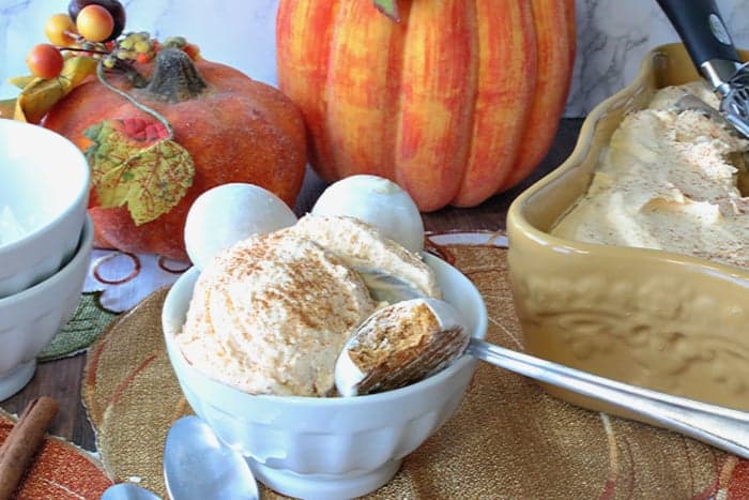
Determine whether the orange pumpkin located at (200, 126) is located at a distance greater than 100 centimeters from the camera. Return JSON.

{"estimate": false}

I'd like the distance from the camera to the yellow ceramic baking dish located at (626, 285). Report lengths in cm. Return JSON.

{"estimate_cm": 53.9}

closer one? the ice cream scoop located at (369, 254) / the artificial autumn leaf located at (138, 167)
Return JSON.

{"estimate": "ice cream scoop"}

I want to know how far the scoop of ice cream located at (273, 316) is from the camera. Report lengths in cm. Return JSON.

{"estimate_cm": 50.0}

